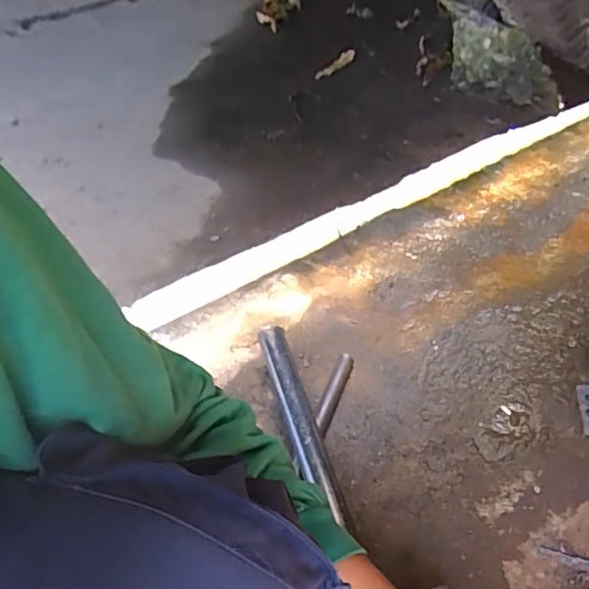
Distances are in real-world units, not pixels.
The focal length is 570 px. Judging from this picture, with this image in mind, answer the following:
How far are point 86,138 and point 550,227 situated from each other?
999 millimetres

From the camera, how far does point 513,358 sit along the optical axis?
73.6cm

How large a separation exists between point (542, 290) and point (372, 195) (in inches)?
14.85

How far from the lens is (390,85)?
144.6 cm

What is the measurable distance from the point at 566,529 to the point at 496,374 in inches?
9.19

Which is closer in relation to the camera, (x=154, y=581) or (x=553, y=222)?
(x=154, y=581)

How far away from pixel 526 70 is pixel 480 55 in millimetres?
104

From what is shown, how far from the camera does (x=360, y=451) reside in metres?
0.678

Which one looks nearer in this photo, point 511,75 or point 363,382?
point 363,382

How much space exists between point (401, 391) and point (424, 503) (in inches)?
6.59

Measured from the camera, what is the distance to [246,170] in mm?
1256

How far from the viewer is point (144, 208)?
117.0cm

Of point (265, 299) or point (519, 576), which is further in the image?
point (265, 299)

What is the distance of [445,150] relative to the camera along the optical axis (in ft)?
3.814

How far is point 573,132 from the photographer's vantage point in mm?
1139

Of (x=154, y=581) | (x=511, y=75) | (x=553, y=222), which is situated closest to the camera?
(x=154, y=581)

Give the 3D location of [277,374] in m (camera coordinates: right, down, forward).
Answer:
(-0.015, 0.101, 0.719)

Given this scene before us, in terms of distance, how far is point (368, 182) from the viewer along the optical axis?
1121 millimetres

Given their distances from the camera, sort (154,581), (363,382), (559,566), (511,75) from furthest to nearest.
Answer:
(511,75)
(363,382)
(559,566)
(154,581)

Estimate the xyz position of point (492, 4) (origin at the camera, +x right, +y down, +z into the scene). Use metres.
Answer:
(0.429, -0.603, 1.268)

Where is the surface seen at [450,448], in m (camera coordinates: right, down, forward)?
(0.186, 0.184, 0.651)

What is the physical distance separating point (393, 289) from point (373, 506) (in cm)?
37.0

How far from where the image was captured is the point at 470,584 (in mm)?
523
